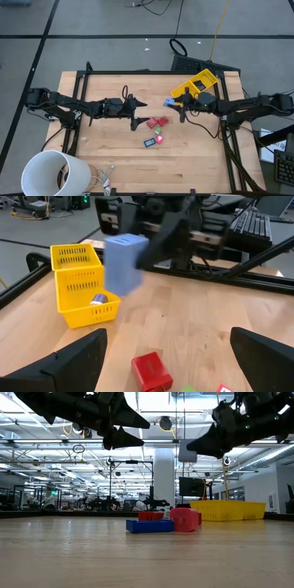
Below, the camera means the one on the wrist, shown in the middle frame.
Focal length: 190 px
Query: the move, not forward, that aims the claw at the red block located at x=151, y=369 in centimetres? Reply in plain English.
Result: To aim the arm at the red block located at x=151, y=369, jog it 1.0 cm to the left and 13.6 cm down.
Query: From the wrist camera view, how far is the yellow bin located at x=80, y=282 from the fingertips in centimetres? Reply in plain English.
Result: From the end effector fingertips to the yellow bin located at x=80, y=282 it is 39.2 cm.
Query: How much more forward travel do the fingers need to be level with the red block located at x=151, y=369 in centimetres? Reply in plain English.
Result: The axial distance from the jaws to the red block located at x=151, y=369 is 13.0 cm.
